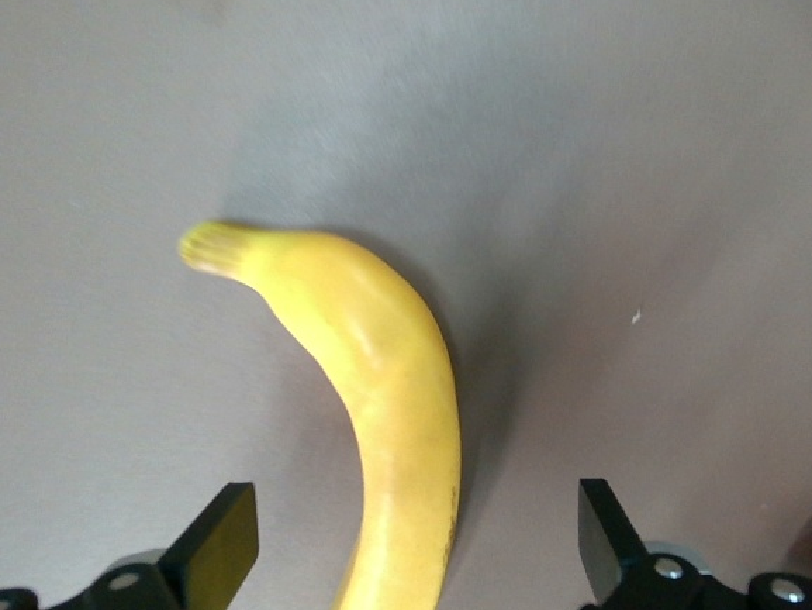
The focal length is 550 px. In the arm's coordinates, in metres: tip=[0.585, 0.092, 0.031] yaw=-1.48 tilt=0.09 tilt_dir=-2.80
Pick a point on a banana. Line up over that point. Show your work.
Banana: at (345, 305)
Where the gripper would land: (421, 482)
Error right in the image ≈ -0.021 m
Error up in the image ≈ 0.056 m
Image right, in the arm's axes = (cos(yaw), sin(yaw)) = (cos(-1.48), sin(-1.48)) = (0.091, -0.996)
Image up, in the arm's axes = (-sin(yaw), cos(yaw)) = (0.996, 0.091)
Move = error right · image right + error up · image up = -0.021 · (0.091, -0.996) + 0.056 · (0.996, 0.091) = (0.054, 0.026) m
New position = tip + move = (0.585, 0.092) + (0.054, 0.026) = (0.639, 0.118) m
Distance to move = √(0.054² + 0.026²) = 0.060 m
Lined up before the move (within 0.02 m)? 0.060 ≥ 0.02, so no
